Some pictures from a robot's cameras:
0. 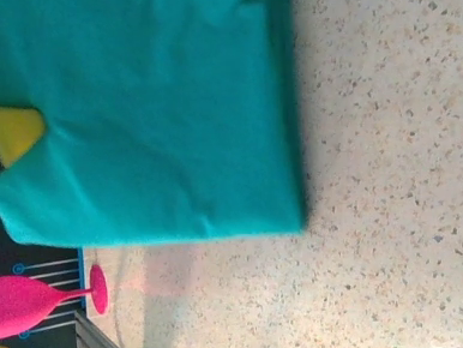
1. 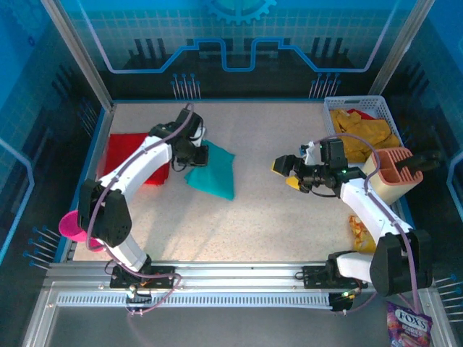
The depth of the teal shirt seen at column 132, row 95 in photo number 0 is 0.292 metres.
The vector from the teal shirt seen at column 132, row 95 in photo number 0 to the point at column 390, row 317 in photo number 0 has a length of 0.200 metres.
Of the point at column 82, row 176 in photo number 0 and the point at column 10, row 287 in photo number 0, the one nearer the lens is the point at column 82, row 176 in photo number 0.
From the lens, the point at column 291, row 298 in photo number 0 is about 0.325 metres away.
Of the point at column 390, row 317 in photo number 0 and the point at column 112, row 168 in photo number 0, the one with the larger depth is the point at column 112, row 168 in photo number 0.
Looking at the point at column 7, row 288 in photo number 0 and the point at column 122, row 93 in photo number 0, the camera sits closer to the point at column 122, row 93 in photo number 0.
